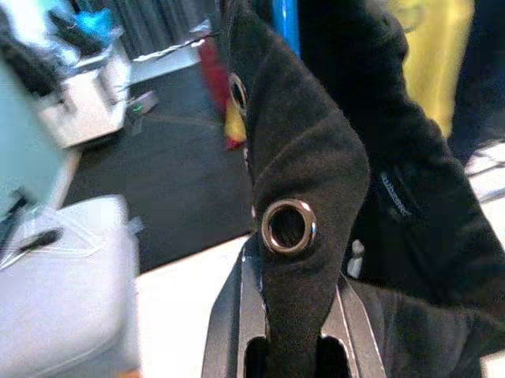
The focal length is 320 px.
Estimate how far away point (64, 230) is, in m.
0.811
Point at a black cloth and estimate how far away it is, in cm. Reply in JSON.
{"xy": [308, 157], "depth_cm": 6.8}
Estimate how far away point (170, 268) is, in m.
1.064
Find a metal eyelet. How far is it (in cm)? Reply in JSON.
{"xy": [293, 208], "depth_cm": 6.7}
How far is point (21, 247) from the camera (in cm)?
76.7
